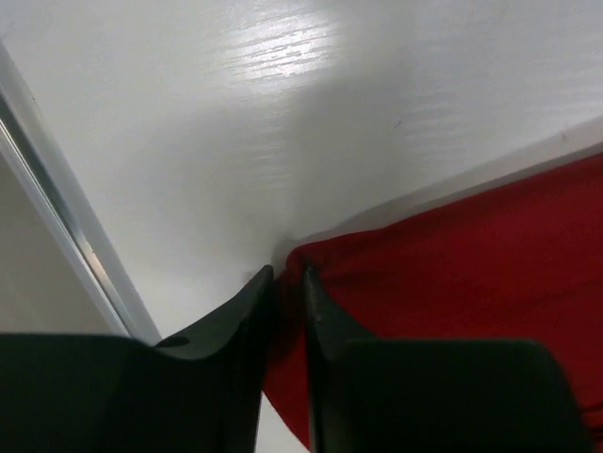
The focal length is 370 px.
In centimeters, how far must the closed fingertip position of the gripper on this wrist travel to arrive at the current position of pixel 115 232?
7.5

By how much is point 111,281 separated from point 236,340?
12.2cm

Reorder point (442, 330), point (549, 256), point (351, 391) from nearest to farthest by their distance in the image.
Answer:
point (351, 391), point (549, 256), point (442, 330)

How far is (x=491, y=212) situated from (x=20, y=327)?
9.17 inches

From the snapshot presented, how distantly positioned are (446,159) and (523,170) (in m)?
0.025

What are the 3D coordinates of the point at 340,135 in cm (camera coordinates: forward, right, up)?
(12.2, 1.3, 3.1)

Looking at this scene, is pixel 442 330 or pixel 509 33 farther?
pixel 442 330

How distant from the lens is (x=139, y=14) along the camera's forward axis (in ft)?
0.370

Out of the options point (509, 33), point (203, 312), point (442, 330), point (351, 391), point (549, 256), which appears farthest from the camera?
point (203, 312)

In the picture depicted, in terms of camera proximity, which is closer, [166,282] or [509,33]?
[509,33]

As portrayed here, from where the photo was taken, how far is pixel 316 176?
131mm

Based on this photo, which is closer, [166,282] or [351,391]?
[351,391]

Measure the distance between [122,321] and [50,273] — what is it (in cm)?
4.0

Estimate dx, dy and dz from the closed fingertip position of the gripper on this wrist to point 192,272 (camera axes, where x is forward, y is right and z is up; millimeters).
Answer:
(11, -41, -2)

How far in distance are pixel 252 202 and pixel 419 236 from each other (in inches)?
2.46

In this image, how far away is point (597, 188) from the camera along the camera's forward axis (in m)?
0.114

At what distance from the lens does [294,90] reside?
117 millimetres

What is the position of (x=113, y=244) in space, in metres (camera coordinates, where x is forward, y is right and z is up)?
(0.159, -0.081, -0.006)

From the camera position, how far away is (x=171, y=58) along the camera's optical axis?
11.8 centimetres

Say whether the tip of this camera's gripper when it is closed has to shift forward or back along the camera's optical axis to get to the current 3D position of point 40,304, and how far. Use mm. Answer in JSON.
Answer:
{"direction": "forward", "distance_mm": 37}

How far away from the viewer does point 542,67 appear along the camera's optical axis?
0.342 feet

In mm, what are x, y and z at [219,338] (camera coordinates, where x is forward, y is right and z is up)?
(78, -17, -23)

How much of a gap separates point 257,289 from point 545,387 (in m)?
0.090

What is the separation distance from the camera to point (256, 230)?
0.476 feet

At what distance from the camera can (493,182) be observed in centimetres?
12.2

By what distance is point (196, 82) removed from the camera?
0.396 ft

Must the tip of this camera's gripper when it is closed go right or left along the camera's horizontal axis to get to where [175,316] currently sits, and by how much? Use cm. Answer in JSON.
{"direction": "left", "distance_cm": 5.4}
